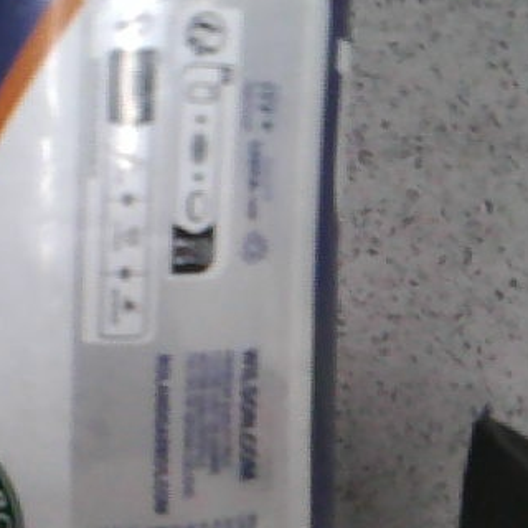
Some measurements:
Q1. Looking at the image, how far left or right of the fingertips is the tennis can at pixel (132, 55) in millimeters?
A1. left: 6

